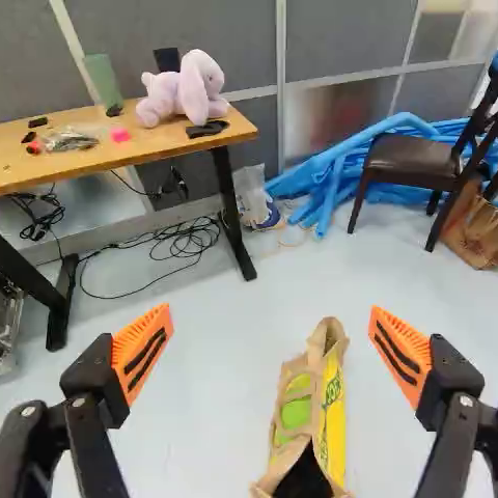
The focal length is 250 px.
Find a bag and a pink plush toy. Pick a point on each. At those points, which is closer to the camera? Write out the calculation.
Bag: at (480, 232), depth ≈ 117.9 cm
Pink plush toy: at (188, 92), depth ≈ 68.9 cm
Compare the depths: 68.9 < 117.9
Closer: pink plush toy
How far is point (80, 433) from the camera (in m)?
0.09
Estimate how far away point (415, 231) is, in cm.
144.6
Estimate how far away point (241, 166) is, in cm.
147.7
